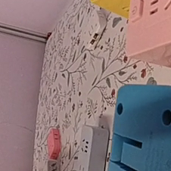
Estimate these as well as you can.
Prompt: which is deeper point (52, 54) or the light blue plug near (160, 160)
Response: Point (52, 54).

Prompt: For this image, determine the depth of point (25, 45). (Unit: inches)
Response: Approx. 39.8 in.

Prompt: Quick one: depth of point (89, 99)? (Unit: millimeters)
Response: Approx. 453 mm.

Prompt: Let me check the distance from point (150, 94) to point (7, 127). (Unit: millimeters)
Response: Approx. 874 mm.

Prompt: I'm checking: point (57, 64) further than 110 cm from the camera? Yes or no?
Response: No.

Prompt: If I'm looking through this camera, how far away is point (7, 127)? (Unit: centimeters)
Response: Approx. 90.6 cm.

